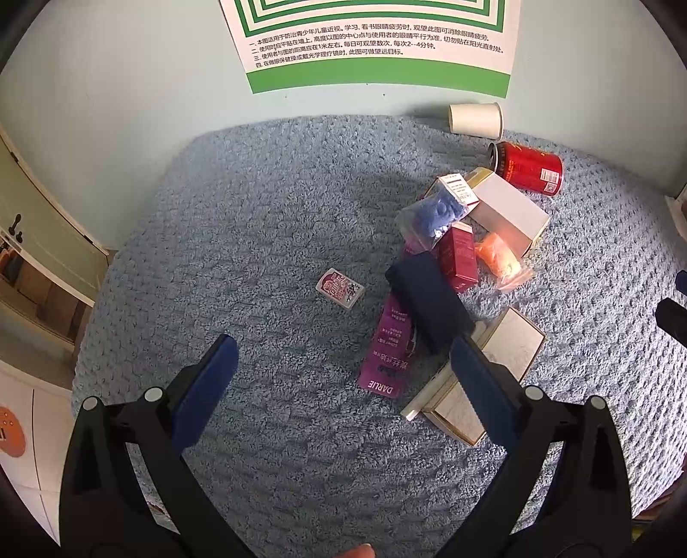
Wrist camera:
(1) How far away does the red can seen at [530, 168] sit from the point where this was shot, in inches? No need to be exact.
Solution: 11
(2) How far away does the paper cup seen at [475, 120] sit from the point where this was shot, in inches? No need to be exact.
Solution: 15
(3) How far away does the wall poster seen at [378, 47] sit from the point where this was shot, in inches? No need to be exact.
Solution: 14
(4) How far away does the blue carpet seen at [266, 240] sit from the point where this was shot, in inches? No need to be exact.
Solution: 13
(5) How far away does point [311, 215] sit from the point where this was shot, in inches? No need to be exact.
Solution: 13
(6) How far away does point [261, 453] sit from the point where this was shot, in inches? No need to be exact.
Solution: 8
